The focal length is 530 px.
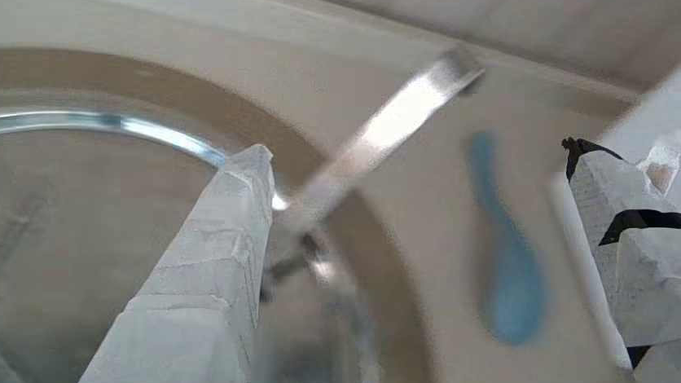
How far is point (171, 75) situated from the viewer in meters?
0.287

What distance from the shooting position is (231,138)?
0.282 m

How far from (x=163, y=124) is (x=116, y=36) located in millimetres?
61

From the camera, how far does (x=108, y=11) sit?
0.972 ft

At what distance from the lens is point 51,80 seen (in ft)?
0.844

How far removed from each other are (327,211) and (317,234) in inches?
0.62

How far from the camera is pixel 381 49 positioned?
35.4 cm

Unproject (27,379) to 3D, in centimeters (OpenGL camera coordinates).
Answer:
(-11.1, -6.7, -19.7)

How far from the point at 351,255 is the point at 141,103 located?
0.432ft

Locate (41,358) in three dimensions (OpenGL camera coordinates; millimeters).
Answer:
(-109, -61, -202)

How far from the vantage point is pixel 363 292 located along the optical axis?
27.2 centimetres

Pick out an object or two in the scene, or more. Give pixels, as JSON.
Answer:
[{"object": "blue spoon", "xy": [508, 277]}]

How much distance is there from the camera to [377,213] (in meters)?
0.302

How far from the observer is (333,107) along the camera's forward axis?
0.327 meters

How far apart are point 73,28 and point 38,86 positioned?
0.046 metres
